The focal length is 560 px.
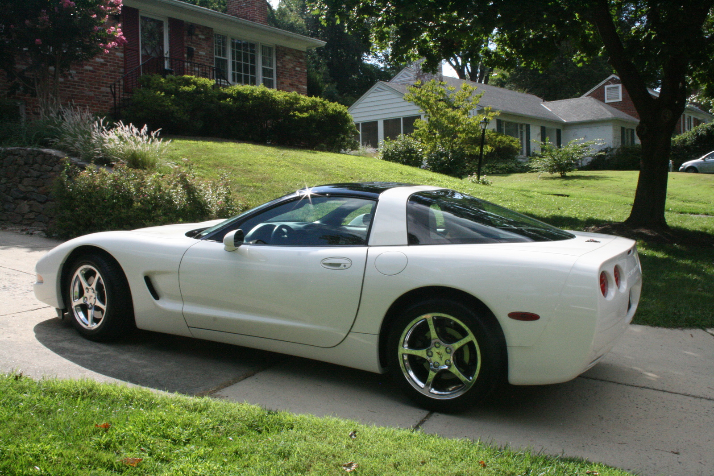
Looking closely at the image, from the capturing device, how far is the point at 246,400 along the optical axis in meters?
3.39

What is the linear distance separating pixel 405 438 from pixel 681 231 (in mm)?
8912

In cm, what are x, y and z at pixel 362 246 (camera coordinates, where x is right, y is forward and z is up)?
(3, 356, -6)

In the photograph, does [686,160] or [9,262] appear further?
[686,160]

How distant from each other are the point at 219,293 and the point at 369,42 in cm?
833

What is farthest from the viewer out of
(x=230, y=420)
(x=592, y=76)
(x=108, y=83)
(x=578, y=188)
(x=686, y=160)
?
(x=592, y=76)

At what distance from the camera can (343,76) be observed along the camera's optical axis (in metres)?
48.4

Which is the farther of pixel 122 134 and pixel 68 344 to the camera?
pixel 122 134

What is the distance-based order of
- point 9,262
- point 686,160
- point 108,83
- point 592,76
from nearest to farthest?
1. point 9,262
2. point 108,83
3. point 686,160
4. point 592,76

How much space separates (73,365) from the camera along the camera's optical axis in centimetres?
384

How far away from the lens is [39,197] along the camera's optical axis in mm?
9648

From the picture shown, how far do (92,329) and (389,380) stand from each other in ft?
7.66

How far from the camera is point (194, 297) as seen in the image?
398cm

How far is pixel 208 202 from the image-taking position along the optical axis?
9.00 m

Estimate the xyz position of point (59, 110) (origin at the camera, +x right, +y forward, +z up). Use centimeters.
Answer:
(-690, 1295, 296)

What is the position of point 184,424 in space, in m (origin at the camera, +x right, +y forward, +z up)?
(-0.89, 2.89, -0.96)

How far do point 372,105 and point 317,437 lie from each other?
28.8 meters

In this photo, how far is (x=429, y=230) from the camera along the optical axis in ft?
11.6

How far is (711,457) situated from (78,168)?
368 inches

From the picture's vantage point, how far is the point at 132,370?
12.5 feet

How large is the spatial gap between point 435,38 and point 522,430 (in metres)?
8.72

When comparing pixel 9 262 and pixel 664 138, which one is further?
pixel 664 138

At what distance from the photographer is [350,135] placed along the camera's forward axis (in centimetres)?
1852
